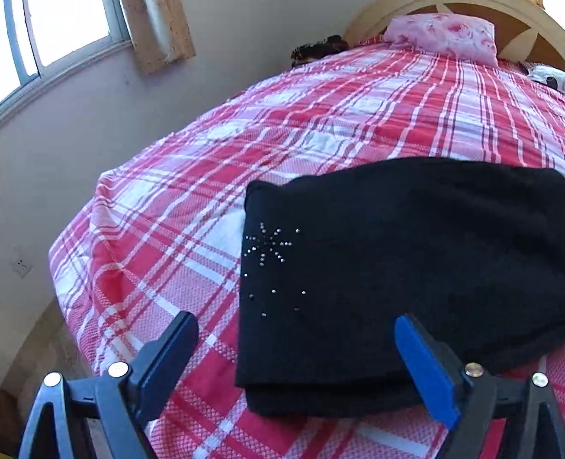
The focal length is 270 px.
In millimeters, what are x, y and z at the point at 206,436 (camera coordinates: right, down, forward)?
(-44, 112, 108)

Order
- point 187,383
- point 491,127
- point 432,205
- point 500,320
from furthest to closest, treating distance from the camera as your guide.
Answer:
point 491,127
point 432,205
point 187,383
point 500,320

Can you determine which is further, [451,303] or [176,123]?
[176,123]

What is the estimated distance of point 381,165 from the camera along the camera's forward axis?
187 mm

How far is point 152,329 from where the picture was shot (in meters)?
0.16

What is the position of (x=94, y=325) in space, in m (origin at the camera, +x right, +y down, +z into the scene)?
(-0.163, 0.080, 0.175)

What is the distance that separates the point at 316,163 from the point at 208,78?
51.88 inches

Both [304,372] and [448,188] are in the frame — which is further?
[448,188]

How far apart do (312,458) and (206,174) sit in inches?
10.81

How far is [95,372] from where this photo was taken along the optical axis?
149 millimetres

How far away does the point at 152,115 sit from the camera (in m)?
1.08

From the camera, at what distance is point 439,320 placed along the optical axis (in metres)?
0.11

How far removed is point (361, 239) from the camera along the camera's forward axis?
0.496ft

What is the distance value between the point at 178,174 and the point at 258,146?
0.335 feet

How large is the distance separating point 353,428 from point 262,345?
64 millimetres

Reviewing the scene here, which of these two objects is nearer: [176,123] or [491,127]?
[491,127]

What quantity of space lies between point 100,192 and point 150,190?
0.09 metres

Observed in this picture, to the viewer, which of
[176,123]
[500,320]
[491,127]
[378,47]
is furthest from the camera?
[176,123]

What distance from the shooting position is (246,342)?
117 mm

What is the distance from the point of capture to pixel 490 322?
3.80 inches

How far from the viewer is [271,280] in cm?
14.0

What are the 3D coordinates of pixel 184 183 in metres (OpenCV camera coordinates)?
(-0.109, -0.052, 0.278)

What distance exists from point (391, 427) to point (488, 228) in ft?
0.44
